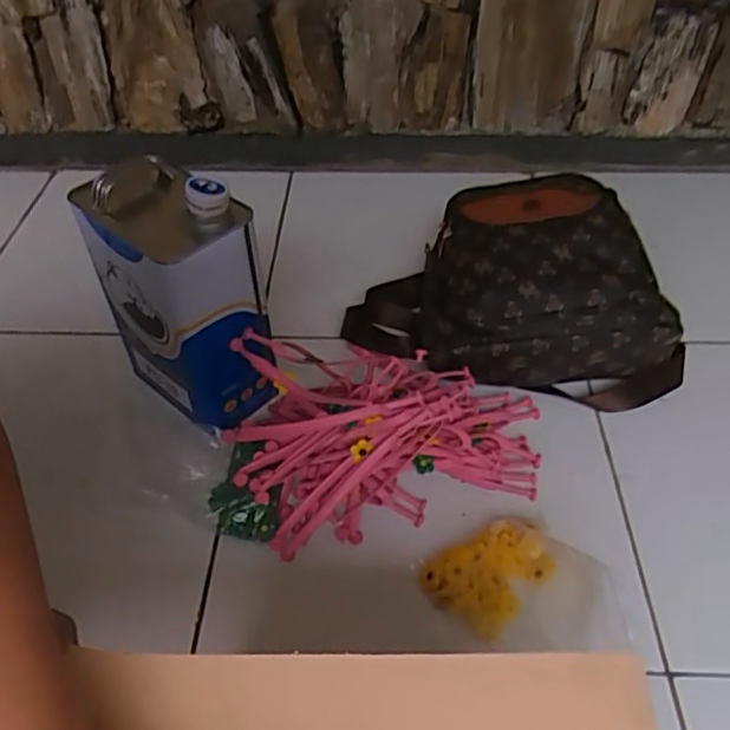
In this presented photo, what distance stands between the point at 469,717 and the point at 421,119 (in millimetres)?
884

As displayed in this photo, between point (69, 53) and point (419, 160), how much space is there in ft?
1.747

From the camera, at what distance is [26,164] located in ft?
3.434

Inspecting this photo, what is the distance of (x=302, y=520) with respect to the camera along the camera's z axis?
632 millimetres

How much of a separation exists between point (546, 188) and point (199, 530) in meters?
0.526

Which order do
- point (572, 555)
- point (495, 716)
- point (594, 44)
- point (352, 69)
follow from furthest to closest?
1. point (352, 69)
2. point (594, 44)
3. point (572, 555)
4. point (495, 716)

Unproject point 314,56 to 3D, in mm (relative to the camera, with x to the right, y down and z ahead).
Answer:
(-70, -433, 930)

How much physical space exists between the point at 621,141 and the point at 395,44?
38.0 centimetres

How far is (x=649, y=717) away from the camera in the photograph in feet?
0.974

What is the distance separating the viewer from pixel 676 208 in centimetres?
112.5

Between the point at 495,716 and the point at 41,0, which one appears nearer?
the point at 495,716

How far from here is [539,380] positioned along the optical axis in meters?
0.713

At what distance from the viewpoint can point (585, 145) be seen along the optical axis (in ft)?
3.369

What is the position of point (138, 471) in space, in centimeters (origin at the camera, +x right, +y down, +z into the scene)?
(-19.7, 9.3, 57.7)

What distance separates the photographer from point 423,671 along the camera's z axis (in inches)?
12.55

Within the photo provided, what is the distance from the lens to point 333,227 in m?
1.063

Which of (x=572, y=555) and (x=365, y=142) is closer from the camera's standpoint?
(x=572, y=555)

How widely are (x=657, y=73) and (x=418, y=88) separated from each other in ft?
1.110

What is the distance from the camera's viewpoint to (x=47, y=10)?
0.912 m

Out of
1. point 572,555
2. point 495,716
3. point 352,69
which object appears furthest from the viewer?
point 352,69

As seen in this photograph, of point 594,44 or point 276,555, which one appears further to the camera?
point 594,44

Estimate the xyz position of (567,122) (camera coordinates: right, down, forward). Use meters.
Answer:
(0.306, -0.367, 1.003)

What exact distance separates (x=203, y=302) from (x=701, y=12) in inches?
30.50
